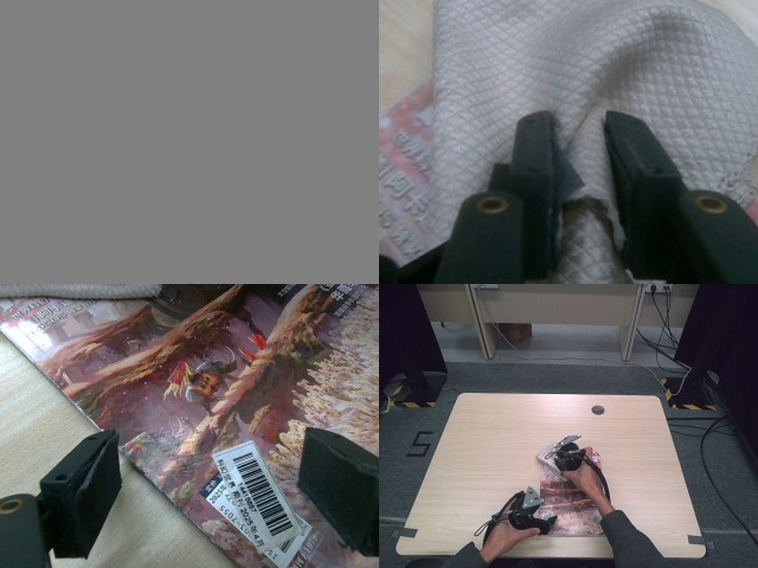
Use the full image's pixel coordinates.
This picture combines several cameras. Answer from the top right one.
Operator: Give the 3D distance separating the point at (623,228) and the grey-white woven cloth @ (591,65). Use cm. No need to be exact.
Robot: The distance is about 4 cm.
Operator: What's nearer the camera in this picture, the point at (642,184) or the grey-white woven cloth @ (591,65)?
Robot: The point at (642,184) is the nearer one.
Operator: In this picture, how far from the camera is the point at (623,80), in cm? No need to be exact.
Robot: It's about 10 cm away.
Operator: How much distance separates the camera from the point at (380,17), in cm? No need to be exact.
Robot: I'd estimate 14 cm.
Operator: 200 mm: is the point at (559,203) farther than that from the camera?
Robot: No
